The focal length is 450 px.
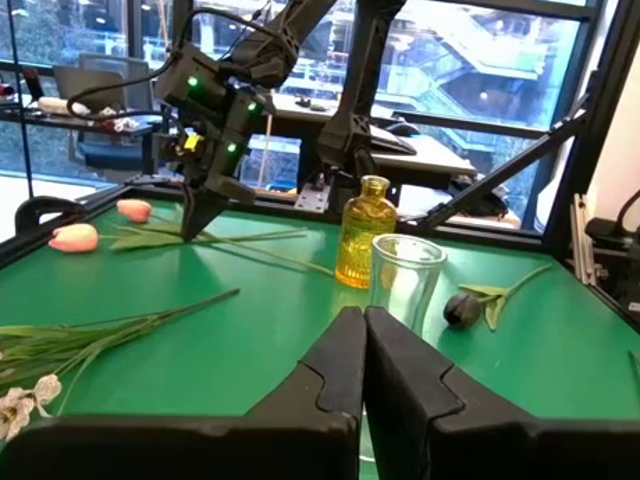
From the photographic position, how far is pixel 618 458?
35 mm

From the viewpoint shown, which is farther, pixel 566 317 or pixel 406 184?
pixel 406 184

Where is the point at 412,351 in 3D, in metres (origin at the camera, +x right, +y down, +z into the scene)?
(0.016, 0.019, 0.078)

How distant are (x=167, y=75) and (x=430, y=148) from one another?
3.281ft

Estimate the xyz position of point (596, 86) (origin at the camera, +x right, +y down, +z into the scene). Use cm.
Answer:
(42.5, -23.5, 68.9)

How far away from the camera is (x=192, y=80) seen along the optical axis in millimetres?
522

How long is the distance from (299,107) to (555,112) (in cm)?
301.7

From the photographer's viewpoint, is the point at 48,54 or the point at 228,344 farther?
the point at 48,54

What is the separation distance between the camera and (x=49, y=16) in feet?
9.639

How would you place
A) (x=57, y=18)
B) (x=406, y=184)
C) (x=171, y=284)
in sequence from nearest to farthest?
(x=171, y=284)
(x=406, y=184)
(x=57, y=18)

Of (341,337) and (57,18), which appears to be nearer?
(341,337)

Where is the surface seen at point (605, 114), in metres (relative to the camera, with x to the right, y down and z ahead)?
(0.443, -0.194, 0.694)

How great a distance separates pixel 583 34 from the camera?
10.958ft

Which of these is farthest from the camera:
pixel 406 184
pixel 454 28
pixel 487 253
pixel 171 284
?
pixel 454 28

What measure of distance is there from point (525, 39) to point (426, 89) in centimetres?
79.9

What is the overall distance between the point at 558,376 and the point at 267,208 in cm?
52.1

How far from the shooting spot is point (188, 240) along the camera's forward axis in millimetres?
622

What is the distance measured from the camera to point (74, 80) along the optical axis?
2222 mm

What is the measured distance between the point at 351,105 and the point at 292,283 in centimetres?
30.2

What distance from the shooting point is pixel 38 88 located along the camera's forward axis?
2396mm

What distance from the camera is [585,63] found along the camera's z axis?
11.088ft

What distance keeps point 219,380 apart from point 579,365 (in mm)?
363

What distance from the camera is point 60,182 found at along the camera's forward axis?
3.030m
